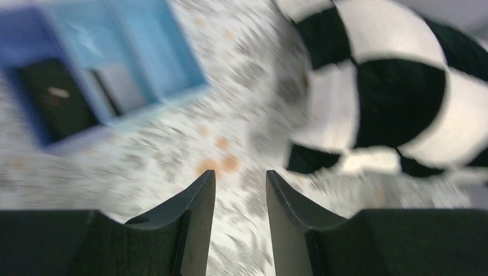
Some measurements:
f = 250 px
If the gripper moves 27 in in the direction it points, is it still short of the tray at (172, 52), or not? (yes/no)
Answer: no
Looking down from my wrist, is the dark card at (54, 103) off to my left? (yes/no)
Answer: yes
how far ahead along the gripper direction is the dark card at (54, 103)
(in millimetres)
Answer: 165 mm
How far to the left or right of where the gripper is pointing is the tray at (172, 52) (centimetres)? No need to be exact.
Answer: left: 12 cm
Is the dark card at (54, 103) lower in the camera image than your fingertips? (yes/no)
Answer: no
